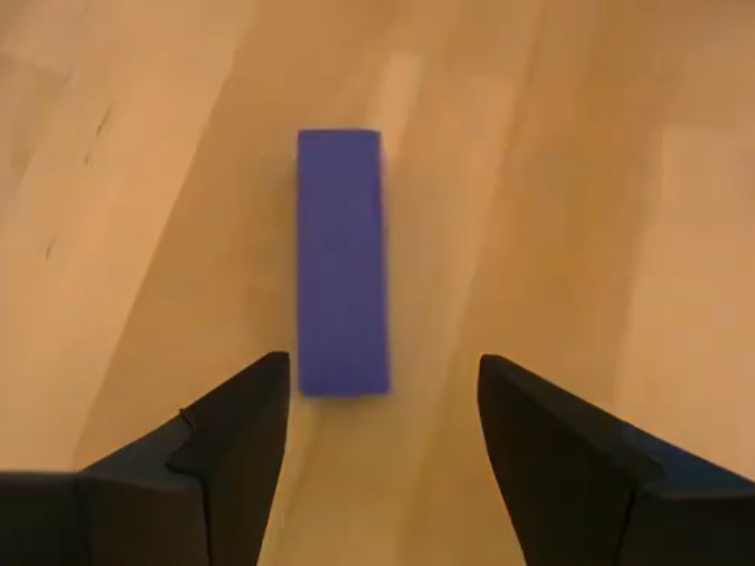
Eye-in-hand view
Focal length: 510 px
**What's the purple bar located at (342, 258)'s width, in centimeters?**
2.4 centimeters

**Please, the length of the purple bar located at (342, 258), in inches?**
2.9 inches

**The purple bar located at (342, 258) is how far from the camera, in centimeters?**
13.7 centimeters

